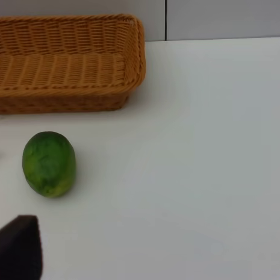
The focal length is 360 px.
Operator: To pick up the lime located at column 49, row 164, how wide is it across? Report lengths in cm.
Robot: Around 6.0 cm
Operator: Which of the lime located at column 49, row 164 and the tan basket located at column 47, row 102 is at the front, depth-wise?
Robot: The lime
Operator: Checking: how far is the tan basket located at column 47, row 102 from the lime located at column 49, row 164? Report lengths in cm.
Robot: Around 13.4 cm
